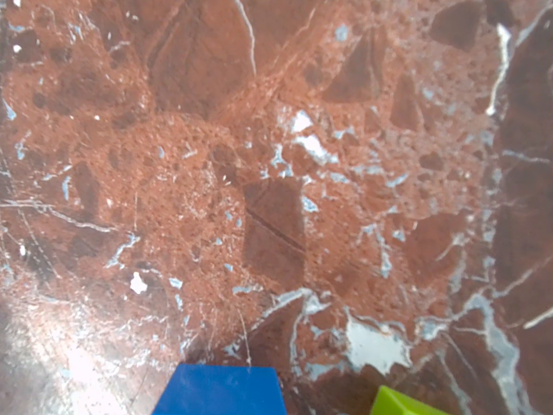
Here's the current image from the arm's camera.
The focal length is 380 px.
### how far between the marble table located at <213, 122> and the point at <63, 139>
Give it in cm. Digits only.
5.2

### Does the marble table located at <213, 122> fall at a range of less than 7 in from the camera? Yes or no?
Yes.

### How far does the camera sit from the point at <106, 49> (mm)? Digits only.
126

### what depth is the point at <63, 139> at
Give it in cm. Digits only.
12.2

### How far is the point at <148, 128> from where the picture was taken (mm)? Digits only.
125

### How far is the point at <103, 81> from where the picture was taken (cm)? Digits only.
12.5

